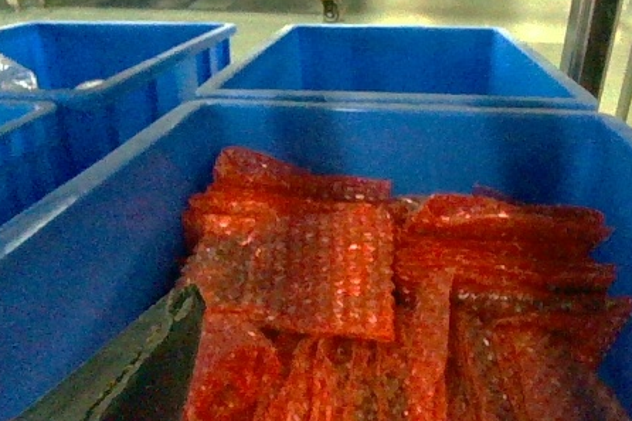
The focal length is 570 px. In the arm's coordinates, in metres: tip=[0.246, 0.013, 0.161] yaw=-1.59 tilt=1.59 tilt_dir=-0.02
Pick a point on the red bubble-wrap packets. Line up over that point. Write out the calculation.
Red bubble-wrap packets: at (381, 355)
Where the gripper would land: below the image
Offset right in the image ≈ -0.006 m
Offset up in the image ≈ 0.142 m
Image right, in the arm's axes = (cos(yaw), sin(yaw)) = (cos(-1.59), sin(-1.59)) = (-0.019, -1.000)
Image up, in the arm's axes = (-sin(yaw), cos(yaw)) = (1.000, -0.019)
Move = offset right * image right + offset up * image up = -0.006 * (-0.019, -1.000) + 0.142 * (1.000, -0.019) = (0.142, 0.003) m
New position = tip + move = (0.246, 0.013) + (0.142, 0.003) = (0.388, 0.016) m
Length of the move = sqrt(0.142^2 + 0.003^2) = 0.142 m
Already lined up (within 0.02 m)? 0.142 >= 0.02, so no
